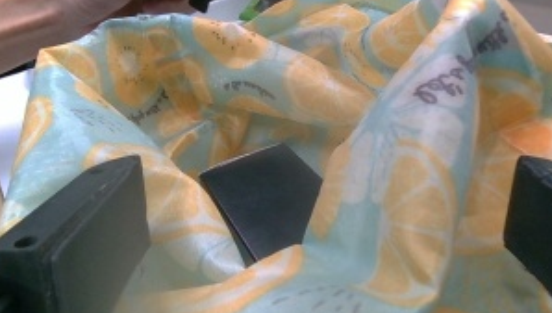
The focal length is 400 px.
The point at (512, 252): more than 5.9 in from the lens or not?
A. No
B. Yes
A
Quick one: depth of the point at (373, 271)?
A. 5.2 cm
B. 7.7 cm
B
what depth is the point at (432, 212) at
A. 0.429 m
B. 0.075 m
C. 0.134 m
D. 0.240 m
B
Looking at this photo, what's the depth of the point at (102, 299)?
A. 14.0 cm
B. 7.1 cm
B
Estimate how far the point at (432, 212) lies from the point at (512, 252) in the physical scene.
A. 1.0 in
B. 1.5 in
A
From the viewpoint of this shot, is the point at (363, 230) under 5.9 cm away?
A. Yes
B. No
B
